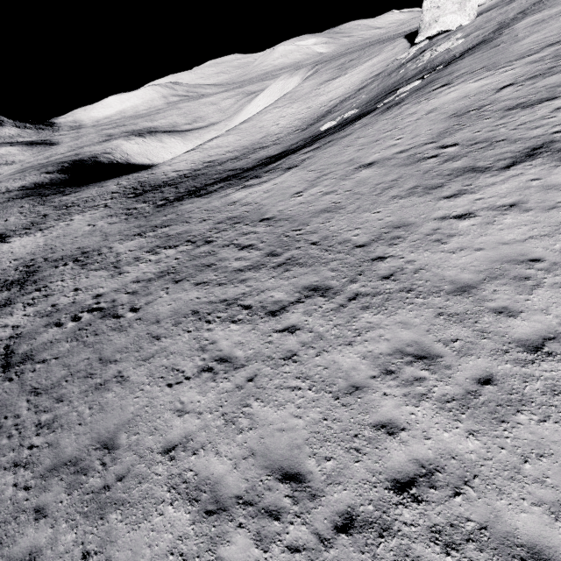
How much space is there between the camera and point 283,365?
8.32 metres

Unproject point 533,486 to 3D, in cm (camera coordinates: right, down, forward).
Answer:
(422, 344, 468)

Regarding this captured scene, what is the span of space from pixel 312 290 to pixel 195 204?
65.8 ft

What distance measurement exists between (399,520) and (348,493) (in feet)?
3.08

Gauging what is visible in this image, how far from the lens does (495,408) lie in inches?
223

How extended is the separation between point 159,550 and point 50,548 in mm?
3041

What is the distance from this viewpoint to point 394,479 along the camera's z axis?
541 centimetres

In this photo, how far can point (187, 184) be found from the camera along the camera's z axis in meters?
38.4

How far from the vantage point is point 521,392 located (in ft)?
18.6

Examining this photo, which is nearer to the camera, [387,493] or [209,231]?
[387,493]

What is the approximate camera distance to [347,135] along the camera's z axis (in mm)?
22547

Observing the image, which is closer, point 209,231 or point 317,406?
point 317,406

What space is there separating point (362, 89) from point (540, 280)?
1702 inches

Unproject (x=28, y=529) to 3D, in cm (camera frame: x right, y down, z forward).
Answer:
(-640, 631, 712)

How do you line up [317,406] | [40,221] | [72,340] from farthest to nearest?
1. [40,221]
2. [72,340]
3. [317,406]

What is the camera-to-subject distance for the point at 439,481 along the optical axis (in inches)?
203

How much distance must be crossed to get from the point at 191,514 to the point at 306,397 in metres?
3.57

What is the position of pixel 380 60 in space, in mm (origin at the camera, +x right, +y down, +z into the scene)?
(17164, -37700, 47969)

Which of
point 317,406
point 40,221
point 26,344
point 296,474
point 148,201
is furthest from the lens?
point 40,221

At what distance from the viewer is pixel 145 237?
23.1 metres

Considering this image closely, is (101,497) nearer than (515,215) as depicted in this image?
Yes

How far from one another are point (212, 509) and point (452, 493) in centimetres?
485

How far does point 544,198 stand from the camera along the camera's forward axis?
905cm
